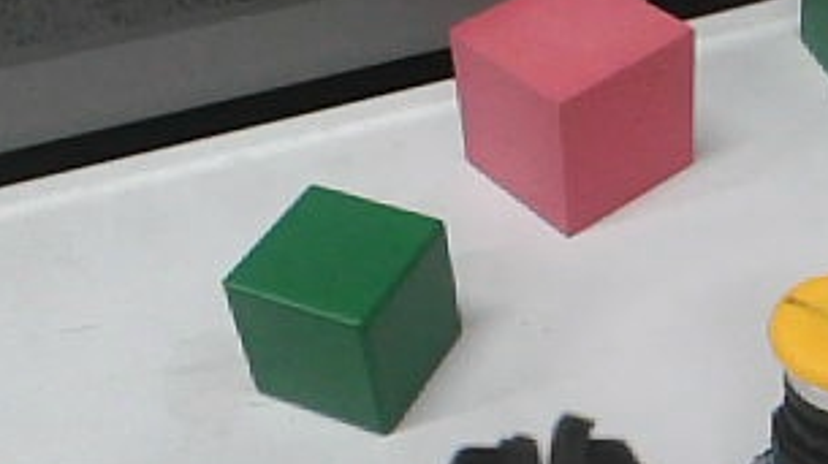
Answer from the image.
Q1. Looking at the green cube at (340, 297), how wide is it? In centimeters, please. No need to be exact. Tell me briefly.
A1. The real-world width of the green cube at (340, 297) is close to 7 cm.

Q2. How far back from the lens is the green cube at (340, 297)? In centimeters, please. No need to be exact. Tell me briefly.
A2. The green cube at (340, 297) sits 38 cm from the camera.

